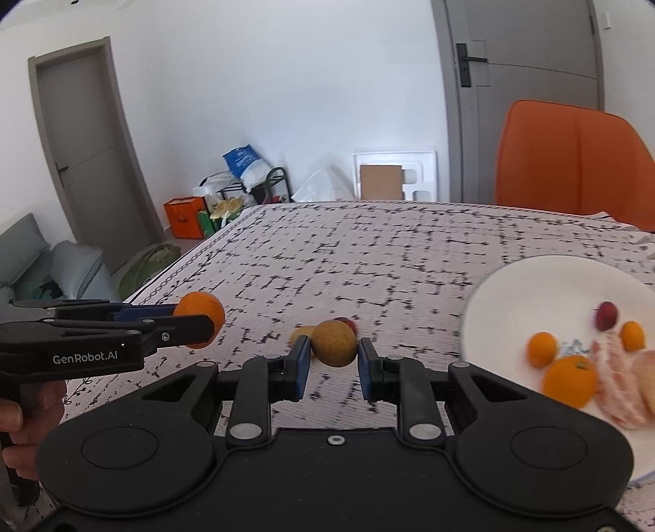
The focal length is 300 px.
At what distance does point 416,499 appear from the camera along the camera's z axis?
3.8 cm

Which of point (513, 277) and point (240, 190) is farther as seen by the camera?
point (240, 190)

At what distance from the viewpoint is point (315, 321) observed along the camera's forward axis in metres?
0.263

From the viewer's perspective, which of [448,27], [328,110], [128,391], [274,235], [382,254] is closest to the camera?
[128,391]

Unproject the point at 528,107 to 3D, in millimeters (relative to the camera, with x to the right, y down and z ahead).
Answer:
(424, -358, 506)

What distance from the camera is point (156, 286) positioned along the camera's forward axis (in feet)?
1.213

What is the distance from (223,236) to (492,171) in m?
1.447

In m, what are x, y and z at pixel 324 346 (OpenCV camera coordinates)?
(-0.005, 0.032, 0.127)

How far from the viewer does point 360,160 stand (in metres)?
1.659

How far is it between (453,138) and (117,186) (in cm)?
257.0

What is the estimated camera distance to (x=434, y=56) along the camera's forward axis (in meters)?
1.196

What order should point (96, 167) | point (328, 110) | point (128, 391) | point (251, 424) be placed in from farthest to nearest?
point (96, 167) → point (328, 110) → point (128, 391) → point (251, 424)

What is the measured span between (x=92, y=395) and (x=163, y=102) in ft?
8.133

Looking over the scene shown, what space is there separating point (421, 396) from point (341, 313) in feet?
0.647

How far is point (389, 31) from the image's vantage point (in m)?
1.191

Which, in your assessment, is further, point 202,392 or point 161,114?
point 161,114

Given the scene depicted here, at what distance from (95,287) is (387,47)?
6.312ft

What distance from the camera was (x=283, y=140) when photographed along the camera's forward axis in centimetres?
179.1

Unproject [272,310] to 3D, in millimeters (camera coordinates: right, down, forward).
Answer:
(-60, 39, 286)

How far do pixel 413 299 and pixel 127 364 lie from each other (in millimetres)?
227

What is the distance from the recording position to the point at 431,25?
1098 mm

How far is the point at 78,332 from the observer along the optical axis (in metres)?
0.101

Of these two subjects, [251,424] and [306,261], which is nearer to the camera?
[251,424]
